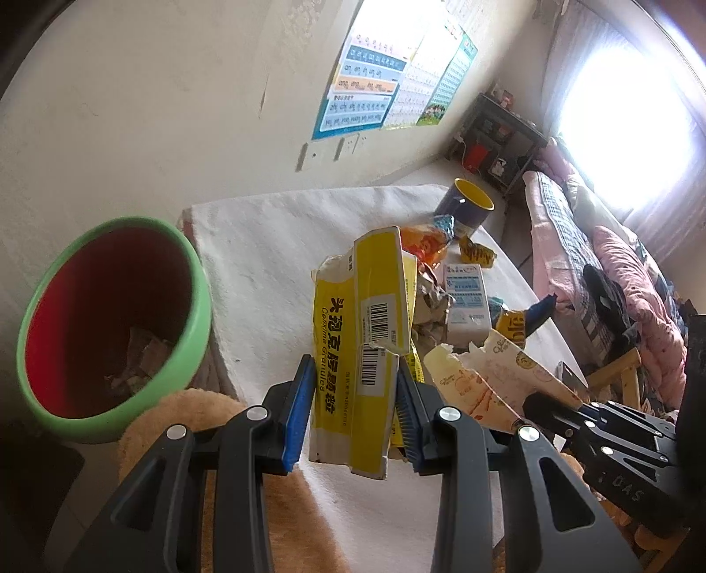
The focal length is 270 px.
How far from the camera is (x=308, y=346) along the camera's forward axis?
9.88 inches

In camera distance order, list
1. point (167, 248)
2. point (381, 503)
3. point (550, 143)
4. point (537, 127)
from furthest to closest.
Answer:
point (537, 127)
point (550, 143)
point (167, 248)
point (381, 503)

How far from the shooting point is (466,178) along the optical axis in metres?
1.945

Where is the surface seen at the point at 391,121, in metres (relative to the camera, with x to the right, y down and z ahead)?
(0.149, -0.692, 0.895)

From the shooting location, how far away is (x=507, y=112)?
5.382 feet

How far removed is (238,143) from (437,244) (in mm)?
421

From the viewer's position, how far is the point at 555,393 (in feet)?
0.404

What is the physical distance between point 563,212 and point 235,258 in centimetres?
131.4

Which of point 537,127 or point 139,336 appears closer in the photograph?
point 139,336

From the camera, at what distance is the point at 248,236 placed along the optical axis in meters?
0.302

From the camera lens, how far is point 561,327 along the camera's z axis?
1.732ft

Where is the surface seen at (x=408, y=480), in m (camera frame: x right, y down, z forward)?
(0.051, 0.168, 0.203)

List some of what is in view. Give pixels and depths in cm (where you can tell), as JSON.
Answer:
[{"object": "bed", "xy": [609, 273]}, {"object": "bin", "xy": [115, 326]}, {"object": "flattened yellow box", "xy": [353, 353], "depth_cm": 11.1}]

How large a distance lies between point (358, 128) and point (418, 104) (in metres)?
0.456

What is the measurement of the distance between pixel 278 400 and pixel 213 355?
0.520 feet

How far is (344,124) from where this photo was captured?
68.2 centimetres

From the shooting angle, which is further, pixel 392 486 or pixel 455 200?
pixel 455 200

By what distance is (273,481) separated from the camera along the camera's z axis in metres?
0.110
